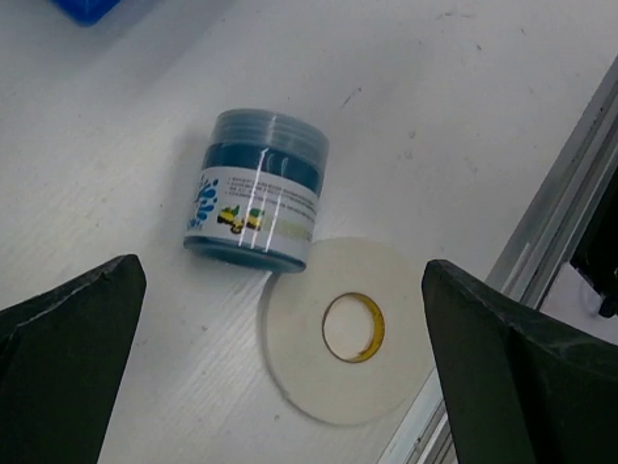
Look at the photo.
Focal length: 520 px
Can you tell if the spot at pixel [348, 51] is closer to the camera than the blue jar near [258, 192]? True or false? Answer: false
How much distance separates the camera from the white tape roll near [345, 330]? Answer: around 31.4 centimeters
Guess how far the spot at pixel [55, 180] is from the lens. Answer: around 26.6 centimeters
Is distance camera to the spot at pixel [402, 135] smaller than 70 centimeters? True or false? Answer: true
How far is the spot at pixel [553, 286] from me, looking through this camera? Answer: around 38.3 centimeters
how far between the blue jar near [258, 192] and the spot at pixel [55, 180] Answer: around 11.3 centimeters
